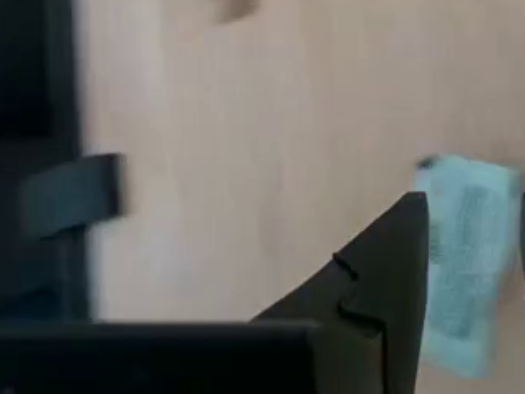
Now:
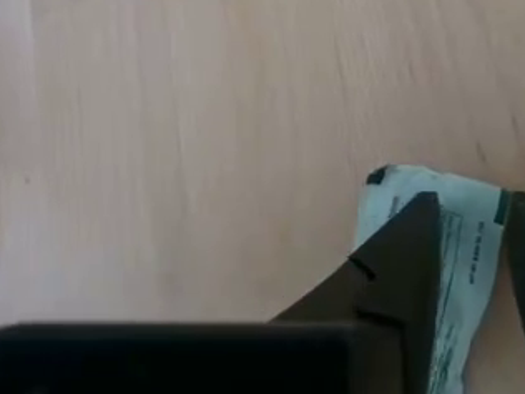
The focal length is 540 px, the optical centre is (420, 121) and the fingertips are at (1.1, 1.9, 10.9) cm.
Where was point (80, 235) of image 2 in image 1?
[198, 212]
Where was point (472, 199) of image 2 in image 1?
[494, 179]
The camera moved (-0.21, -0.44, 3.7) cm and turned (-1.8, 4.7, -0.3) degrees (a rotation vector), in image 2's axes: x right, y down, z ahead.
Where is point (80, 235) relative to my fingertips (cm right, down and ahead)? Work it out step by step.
Same point in image 1: (198, 212)
Lens distortion: small
With the camera's turn undone = (198, 212) rotated by (1.8, -4.7, 0.3) degrees = (145, 196)
Parallax in x = 145 − 80 = 65 px
Pixels from centre = 145 − 420 = -275 px
Depth = (focal length × move right − pixels from centre × move ahead) ÷ parallax = (540 × (-0.21) − (-275) × 3.7) ÷ 65 = (-113.4 − (-1017.5)) ÷ 65 = 904.1 ÷ 65 = 13.9 cm
Right of the camera = (x − centre x) × depth ÷ focal length = (80 − 420) × 13.9 ÷ 540 = -8.8 cm
Down from the camera = (y − centre y) × depth ÷ focal length = (235 − 121) × 13.9 ÷ 540 = 2.9 cm
Offset = (right, down, depth) − fingertips = (-8.8, 2.9, 13.9) − (1.1, 1.9, 10.9) = (-9.9, 1.0, 3.0) cm
Would the fingertips close on that exact spot? no
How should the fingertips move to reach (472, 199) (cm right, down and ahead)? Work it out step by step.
Same point in image 1: (494, 179)
Lens distortion: small
With the camera's turn undone = (494, 179) rotated by (1.8, -4.7, 0.3) degrees = (449, 162)
Parallax in y = 162 − 199 = -37 px
Pixels from centre = 162 − 121 = 41 px
Depth = (focal length × move down − pixels from centre × move ahead) ÷ parallax = (540 × (-0.44) − 41 × 3.7) ÷ (-37) = (-237.6 − 151.7) ÷ (-37) = -389.3 ÷ (-37) = 10.5 cm
Right of the camera = (x − centre x) × depth ÷ focal length = (472 − 420) × 10.5 ÷ 540 = 1.0 cm
Down from the camera = (y − centre y) × depth ÷ focal length = (199 − 121) × 10.5 ÷ 540 = 1.5 cm
Offset = (right, down, depth) − fingertips = (1.0, 1.5, 10.5) − (1.1, 1.9, 10.9) = (-0.1, -0.4, -0.4) cm
Would the fingertips close on that exact spot? yes
